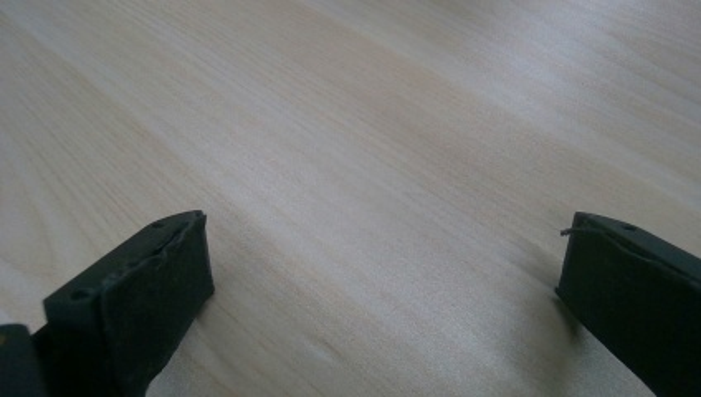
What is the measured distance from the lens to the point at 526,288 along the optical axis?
0.098m

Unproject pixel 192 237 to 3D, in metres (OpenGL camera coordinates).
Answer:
(-0.032, -0.008, -0.073)

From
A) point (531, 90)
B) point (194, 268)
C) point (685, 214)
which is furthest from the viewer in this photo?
point (531, 90)

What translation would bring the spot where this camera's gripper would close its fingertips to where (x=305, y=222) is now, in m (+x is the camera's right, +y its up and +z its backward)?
(-0.022, -0.001, 0.006)

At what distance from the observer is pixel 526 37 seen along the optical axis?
14.2 cm

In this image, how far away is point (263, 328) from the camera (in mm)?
93

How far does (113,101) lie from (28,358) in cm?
10.5

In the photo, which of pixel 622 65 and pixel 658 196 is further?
pixel 622 65

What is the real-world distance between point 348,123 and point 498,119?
5.2 cm

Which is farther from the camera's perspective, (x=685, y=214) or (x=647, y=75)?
(x=647, y=75)

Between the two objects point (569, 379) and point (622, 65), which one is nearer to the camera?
point (569, 379)

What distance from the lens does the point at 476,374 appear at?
88mm

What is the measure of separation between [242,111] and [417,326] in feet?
0.293

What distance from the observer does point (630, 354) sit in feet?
0.214

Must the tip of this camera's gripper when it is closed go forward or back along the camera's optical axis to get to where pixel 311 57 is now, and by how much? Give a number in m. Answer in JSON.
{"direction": "forward", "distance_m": 0.024}

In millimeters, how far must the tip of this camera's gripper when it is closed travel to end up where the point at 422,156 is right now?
25

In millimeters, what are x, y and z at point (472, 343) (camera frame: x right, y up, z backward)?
(31, -37, -91)

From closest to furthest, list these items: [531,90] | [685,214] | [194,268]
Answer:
1. [194,268]
2. [685,214]
3. [531,90]

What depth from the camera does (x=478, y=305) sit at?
96 millimetres

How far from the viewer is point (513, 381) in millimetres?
88

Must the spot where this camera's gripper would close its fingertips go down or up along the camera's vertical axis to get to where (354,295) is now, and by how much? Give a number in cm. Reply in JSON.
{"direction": "down", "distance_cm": 2.0}

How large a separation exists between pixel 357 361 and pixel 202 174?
2.85 inches

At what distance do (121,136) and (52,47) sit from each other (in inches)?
2.27

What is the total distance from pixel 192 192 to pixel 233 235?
0.80 inches

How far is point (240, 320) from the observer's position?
0.094m

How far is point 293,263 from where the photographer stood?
10.1 cm

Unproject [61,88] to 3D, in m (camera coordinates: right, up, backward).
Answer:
(-0.104, 0.040, -0.129)
